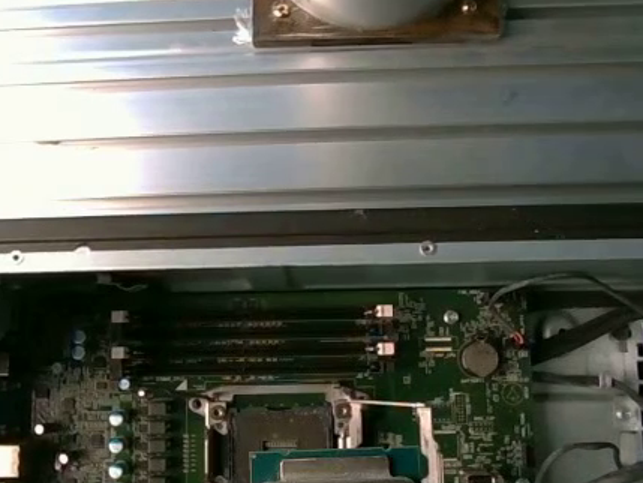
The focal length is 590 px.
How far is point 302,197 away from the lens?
0.374 metres

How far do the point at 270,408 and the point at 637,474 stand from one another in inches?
7.19

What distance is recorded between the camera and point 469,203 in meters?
0.375

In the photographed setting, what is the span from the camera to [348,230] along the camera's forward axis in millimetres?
198

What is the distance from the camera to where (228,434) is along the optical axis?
0.324 metres

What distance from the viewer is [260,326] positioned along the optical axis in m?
0.338

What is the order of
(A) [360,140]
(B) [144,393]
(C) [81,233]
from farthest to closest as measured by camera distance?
(A) [360,140] > (B) [144,393] > (C) [81,233]

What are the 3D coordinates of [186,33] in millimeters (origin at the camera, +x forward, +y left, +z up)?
(392, 88, 134)

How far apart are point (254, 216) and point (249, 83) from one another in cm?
21.2

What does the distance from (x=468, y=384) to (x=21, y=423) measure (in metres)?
0.257

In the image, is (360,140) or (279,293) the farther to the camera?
(360,140)

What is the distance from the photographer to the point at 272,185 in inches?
14.77

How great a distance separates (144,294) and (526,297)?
0.222 metres

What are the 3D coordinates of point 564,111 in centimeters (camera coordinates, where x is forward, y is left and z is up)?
(38.5, -15.2, 8.1)

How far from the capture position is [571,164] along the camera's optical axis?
0.379 m

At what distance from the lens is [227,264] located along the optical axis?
19.5 centimetres

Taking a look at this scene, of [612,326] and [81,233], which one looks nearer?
[81,233]

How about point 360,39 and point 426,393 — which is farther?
point 360,39

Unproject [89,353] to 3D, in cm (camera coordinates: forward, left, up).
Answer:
(33.5, 13.5, -6.5)

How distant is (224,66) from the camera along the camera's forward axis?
1.274 feet

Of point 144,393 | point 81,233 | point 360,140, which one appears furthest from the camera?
point 360,140
